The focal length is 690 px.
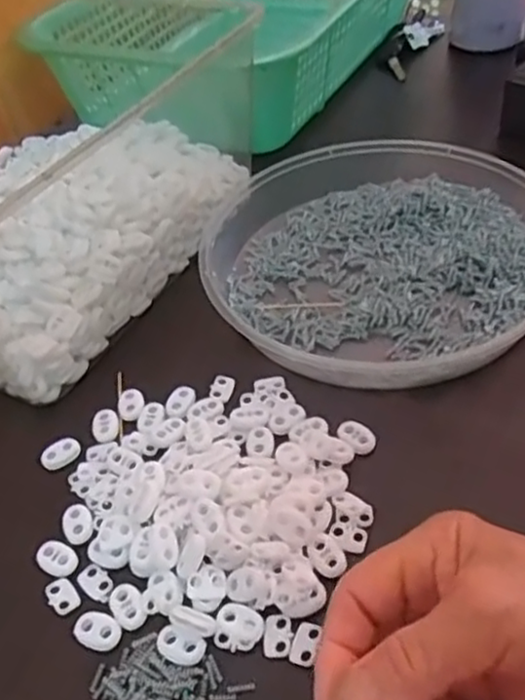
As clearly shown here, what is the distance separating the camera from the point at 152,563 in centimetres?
33.2

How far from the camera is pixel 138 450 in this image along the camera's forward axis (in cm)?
39.1

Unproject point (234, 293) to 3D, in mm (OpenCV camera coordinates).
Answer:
(-19, -38, 471)

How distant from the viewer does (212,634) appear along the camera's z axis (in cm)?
31.3

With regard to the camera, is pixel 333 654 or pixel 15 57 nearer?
pixel 333 654

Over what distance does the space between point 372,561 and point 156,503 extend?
0.136 m

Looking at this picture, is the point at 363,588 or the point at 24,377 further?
the point at 24,377

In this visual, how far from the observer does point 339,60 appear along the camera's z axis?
2.114ft

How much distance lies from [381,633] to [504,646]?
0.175 ft

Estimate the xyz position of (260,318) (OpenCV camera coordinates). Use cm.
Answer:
(-0.1, -2.1, 45.4)

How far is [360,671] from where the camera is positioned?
0.234m

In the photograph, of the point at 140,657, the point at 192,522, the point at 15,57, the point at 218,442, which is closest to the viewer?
the point at 140,657

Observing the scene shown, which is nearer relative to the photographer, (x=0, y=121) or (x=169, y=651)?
(x=169, y=651)

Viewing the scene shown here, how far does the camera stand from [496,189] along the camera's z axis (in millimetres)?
498

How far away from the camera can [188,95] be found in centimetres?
55.4

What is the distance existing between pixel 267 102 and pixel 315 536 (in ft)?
1.254

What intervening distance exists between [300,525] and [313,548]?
1.3 cm

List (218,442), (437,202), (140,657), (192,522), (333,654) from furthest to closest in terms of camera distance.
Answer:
(437,202) > (218,442) > (192,522) > (140,657) > (333,654)

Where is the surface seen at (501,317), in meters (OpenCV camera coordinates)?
(0.146, -0.020, 0.423)

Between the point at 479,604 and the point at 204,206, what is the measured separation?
36.1cm

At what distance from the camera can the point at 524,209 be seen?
47.7 cm

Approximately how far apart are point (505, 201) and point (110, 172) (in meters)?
0.286

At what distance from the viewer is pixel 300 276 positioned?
1.587ft
